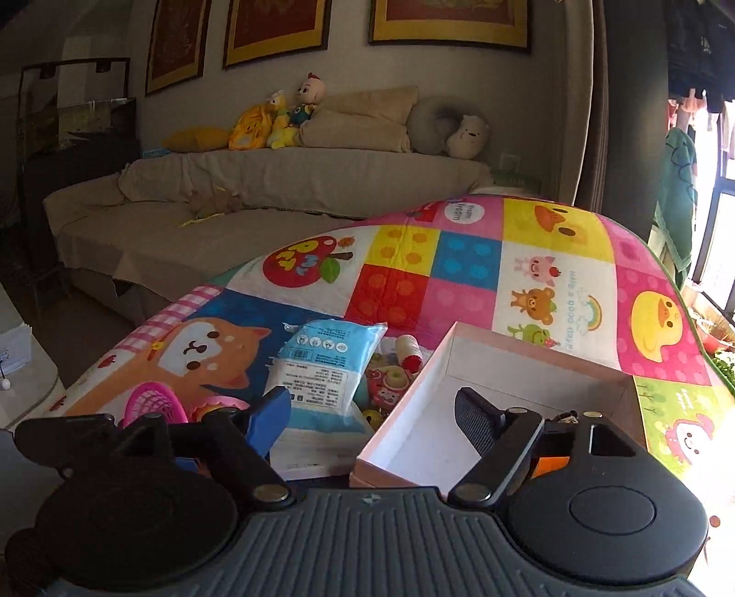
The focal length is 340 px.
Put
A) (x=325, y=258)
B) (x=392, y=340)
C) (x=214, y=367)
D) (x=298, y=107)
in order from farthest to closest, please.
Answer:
(x=298, y=107), (x=325, y=258), (x=392, y=340), (x=214, y=367)

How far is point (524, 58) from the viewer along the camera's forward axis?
0.988 m

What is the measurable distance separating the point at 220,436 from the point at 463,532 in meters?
0.062

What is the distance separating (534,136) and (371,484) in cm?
137.7

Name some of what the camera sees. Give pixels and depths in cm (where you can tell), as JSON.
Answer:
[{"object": "sofa", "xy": [276, 184], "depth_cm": 137.2}, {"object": "orange toy", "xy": [547, 464]}]

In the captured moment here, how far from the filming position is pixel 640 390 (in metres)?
0.341

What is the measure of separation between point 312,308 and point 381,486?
12.99 inches

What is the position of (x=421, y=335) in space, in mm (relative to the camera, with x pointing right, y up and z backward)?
(64, -33, -440)

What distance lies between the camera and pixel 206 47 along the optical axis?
1452mm

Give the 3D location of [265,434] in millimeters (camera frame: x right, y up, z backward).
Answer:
(-36, -42, -106)

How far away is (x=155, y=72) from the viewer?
5.358 feet

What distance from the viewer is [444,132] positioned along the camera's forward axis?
3.788 ft

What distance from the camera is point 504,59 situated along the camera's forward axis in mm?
1024

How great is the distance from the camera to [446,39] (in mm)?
1060

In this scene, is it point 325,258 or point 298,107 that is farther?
point 298,107

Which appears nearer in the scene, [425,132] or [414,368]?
[414,368]

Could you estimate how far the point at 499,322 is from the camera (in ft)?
1.471

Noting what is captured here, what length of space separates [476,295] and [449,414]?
213 millimetres
